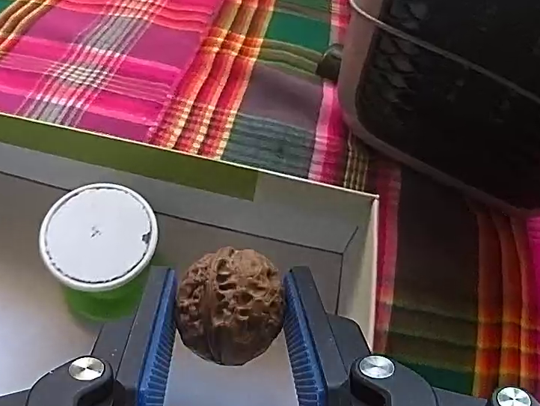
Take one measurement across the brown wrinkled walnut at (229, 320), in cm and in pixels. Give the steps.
True span ≈ 2.9 cm
Endpoints: (228, 365), (232, 248)
Span in the image = sqrt((232 - 228)^2 + (365 - 248)^2) = 117 px
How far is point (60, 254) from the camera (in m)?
0.118
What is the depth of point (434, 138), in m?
0.163
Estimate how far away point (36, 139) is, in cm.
15.1
